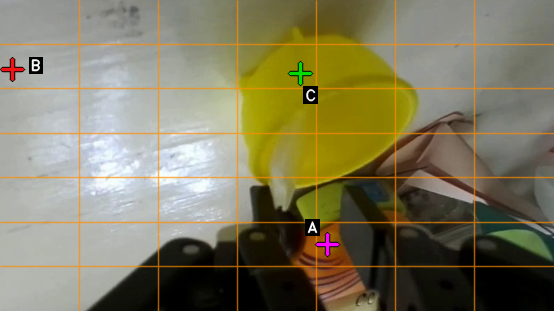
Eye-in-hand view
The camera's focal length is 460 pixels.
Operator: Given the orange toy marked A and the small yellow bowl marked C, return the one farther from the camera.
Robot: The orange toy.
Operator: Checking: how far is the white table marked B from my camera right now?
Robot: 12.7 cm.
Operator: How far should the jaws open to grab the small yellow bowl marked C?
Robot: 5.2 cm.
